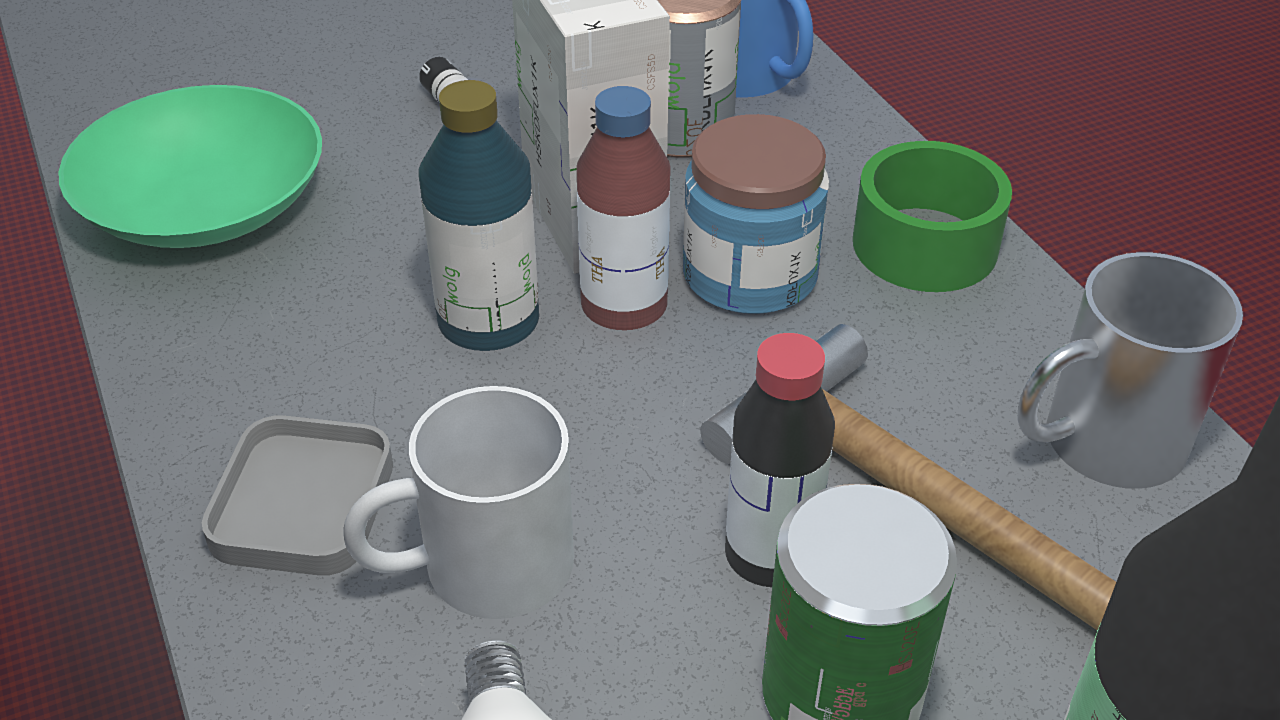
Relative to the camera, the jar at pixel (754, 213) sits at a depth of 80.0 centimetres.
The surface at (674, 126) sits deeper in the scene than the surface at (1168, 623), by 49.9 centimetres.
The Euclidean distance from the bottle at pixel (623, 214) to the tray at pixel (294, 494) measures 23.2 centimetres.
The estimated depth of the surface at (507, 136) from the camera is 76.7 centimetres.
